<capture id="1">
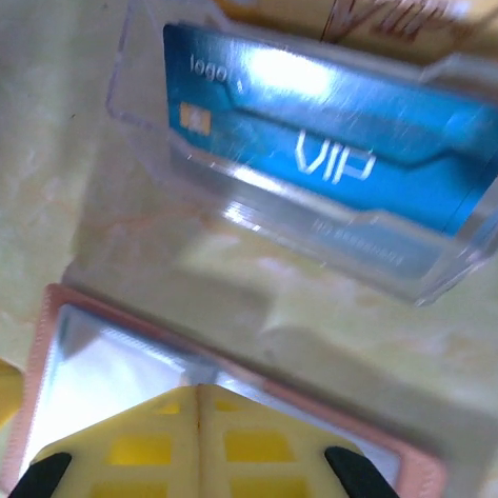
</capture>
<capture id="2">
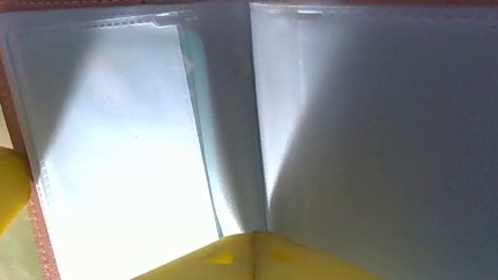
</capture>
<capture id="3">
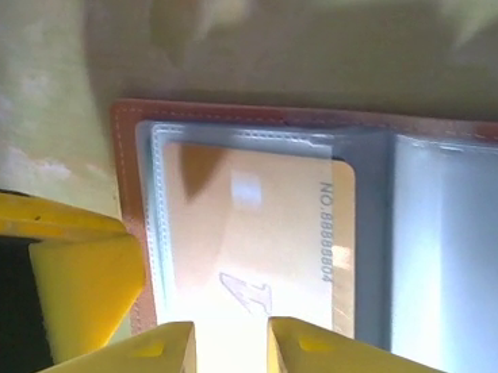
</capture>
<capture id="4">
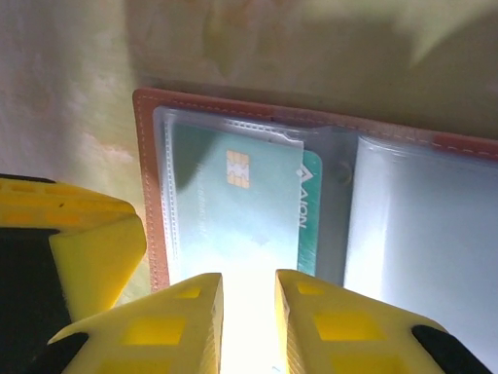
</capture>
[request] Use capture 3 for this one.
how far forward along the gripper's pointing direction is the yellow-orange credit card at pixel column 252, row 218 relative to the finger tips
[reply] 4.3 cm
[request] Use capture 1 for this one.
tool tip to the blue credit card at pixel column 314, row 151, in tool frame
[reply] 3.1 cm right; 4.9 cm up; 4.1 cm forward
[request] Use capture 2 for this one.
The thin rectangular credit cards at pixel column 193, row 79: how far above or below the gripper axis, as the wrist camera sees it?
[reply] 3.4 cm up
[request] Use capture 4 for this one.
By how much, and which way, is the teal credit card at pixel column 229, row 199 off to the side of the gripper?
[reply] 0.6 cm left
